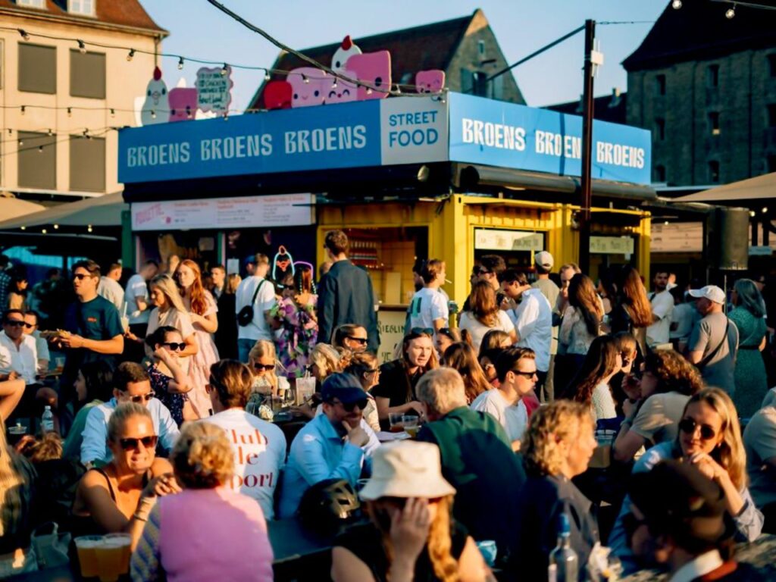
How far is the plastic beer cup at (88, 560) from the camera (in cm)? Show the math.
Endpoints: (87, 536), (86, 578)
Actual size ≈ 15.9 cm
Size in pixels = √((87 - 86)² + (578 - 536)²) = 42 px
Focal length ≈ 1080 px
Distance from the camera = focal length × actual size / size in pixels = 1080 × 15.9 / 42 = 408.9 cm
